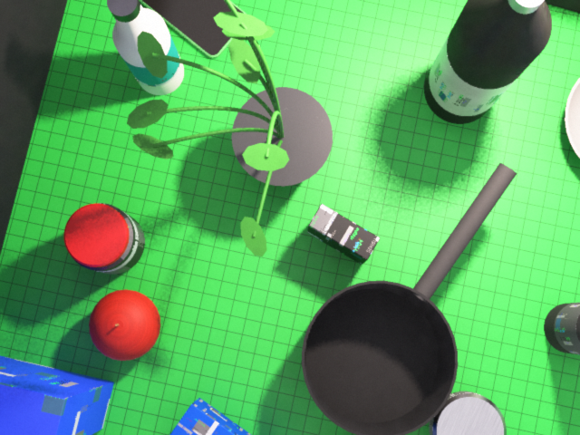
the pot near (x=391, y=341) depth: 98.7 centimeters
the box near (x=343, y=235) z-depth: 92.4 centimeters
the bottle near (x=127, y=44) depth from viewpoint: 87.2 centimeters
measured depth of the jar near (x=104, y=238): 90.9 centimeters
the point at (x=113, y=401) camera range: 98.4 centimeters
